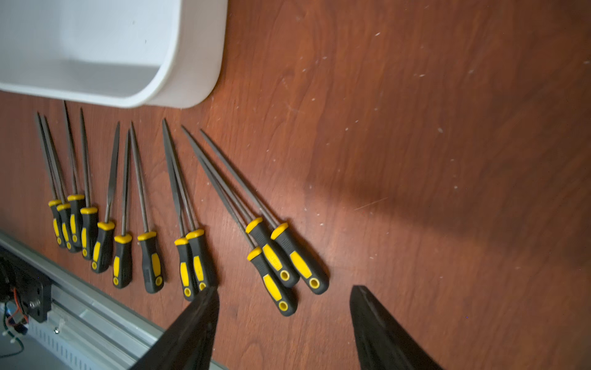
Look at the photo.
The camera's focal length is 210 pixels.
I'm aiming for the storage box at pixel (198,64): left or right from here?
Left
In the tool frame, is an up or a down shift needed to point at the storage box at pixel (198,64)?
Up
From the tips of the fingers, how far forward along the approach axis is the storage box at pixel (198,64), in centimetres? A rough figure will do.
11 cm
